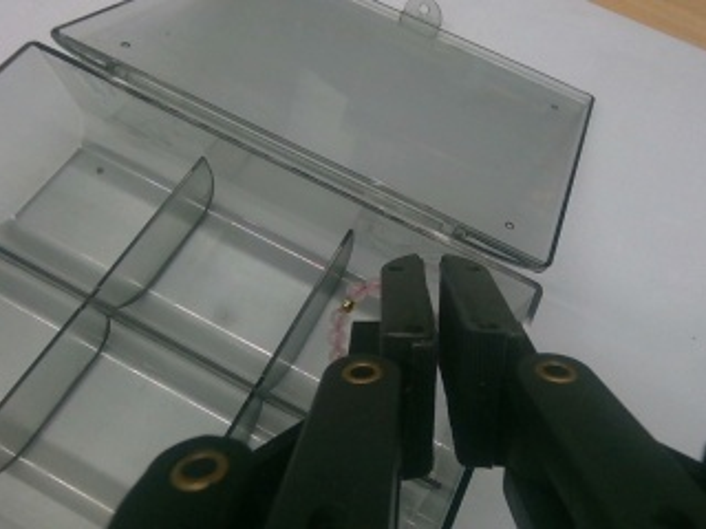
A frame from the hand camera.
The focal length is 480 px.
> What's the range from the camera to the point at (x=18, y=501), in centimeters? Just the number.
14.8
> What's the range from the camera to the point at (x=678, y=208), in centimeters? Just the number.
19.7
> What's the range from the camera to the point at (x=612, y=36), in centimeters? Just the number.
23.1
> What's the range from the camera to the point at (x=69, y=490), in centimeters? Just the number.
14.9
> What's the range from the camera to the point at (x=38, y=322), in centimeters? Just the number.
16.7
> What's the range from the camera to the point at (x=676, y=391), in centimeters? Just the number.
16.8
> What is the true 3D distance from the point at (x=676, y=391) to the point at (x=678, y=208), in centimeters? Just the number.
7.9
